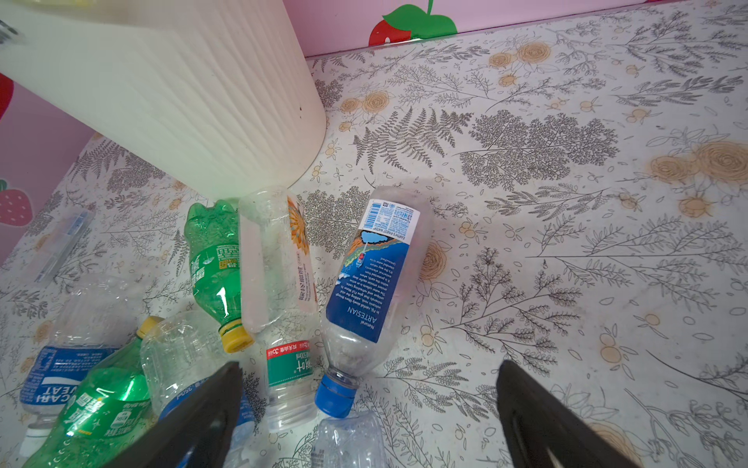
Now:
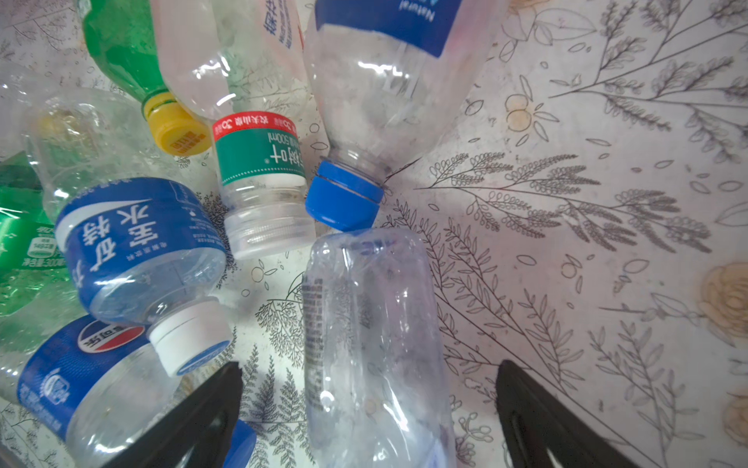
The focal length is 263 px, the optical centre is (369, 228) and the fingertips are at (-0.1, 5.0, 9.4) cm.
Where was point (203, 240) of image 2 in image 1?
[246, 417]
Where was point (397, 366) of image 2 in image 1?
out of view
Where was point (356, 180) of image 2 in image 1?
[341, 388]
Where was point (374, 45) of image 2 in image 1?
[349, 334]
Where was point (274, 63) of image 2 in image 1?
[300, 311]
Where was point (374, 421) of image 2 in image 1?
out of view
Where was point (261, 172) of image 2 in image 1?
[291, 379]
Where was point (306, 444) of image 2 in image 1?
out of view
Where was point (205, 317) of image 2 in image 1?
out of view
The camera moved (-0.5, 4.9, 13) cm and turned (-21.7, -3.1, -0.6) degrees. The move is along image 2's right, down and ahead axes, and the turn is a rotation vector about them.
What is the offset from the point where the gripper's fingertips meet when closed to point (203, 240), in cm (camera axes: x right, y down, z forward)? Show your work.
In image 1: (246, 417)
Lens distortion: small
With the camera's turn undone = (246, 417) rotated by (21.7, 3.1, 0.6) degrees = (280, 290)
Disparity in x = 280 - 203 = 77 px
Pixels from centre = 280 - 369 = -89 px
Depth = (focal length * move right - pixels from centre * move ahead) / disparity = (263 * (-0.5) - (-89) * 13) / 77 = (-131.5 - (-1157)) / 77 = 1025.5 / 77 = 13.3 cm
Right of the camera = (x - centre x) * depth / focal length = (203 - 369) * 13.3 / 263 = -8.4 cm
Down from the camera = (y - centre y) * depth / focal length = (240 - 228) * 13.3 / 263 = 0.6 cm
Offset = (right, down, depth) - fingertips = (-8.4, 0.6, 13.3) - (-0.1, 5.0, 9.4) = (-8.3, -4.4, 3.9) cm
Between the fingers? no
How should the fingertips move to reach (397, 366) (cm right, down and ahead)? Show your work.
In image 1: out of view, so can't triangulate
Estimated depth: about 9.0 cm
Right of the camera: about 1.0 cm
Down from the camera: about 4.5 cm
Offset = (right, down, depth) - fingertips = (1.0, 4.5, 9.0) - (-0.1, 5.0, 9.4) = (1.1, -0.5, -0.4) cm
Between the fingers? yes
